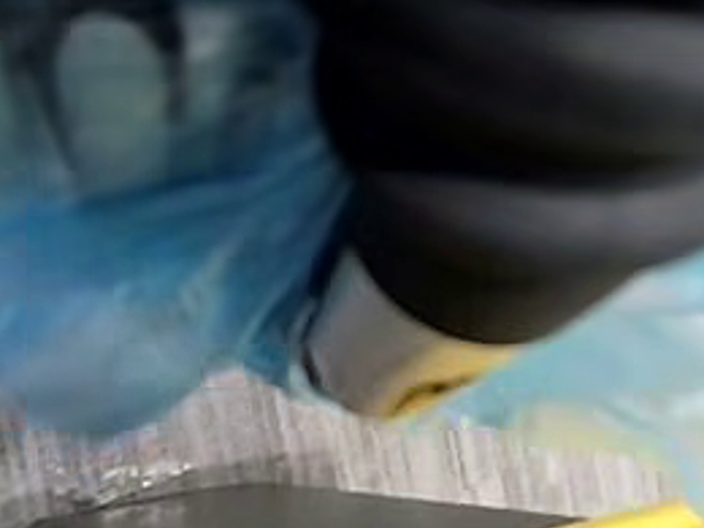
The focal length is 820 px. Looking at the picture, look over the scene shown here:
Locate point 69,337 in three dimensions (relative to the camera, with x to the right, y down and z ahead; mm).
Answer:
(-43, 11, 121)

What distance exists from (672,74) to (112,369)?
92 mm

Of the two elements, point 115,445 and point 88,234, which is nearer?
point 88,234

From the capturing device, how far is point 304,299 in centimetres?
10.3

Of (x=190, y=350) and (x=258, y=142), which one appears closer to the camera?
(x=258, y=142)

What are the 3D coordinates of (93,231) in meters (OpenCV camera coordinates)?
(-0.035, -0.005, 0.109)

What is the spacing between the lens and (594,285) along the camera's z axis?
73mm

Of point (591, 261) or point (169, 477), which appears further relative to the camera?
point (169, 477)

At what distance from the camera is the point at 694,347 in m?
0.130

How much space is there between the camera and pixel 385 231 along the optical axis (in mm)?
73

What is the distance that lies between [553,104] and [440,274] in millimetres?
18

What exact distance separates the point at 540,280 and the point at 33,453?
62.0 centimetres

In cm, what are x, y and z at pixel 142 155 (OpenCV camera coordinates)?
(-2.6, -1.3, 10.0)

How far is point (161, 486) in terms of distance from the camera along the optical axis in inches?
26.69

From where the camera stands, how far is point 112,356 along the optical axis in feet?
0.402

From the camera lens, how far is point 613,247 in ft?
0.225

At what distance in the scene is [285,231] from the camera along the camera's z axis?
0.328ft

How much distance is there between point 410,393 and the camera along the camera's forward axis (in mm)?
97

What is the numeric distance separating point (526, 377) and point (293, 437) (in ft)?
2.231

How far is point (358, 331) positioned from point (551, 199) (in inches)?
1.17

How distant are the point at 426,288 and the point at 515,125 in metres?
0.018

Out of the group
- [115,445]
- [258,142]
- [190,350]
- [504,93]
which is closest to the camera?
[504,93]

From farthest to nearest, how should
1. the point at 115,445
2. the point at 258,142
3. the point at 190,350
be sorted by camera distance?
the point at 115,445 > the point at 190,350 > the point at 258,142
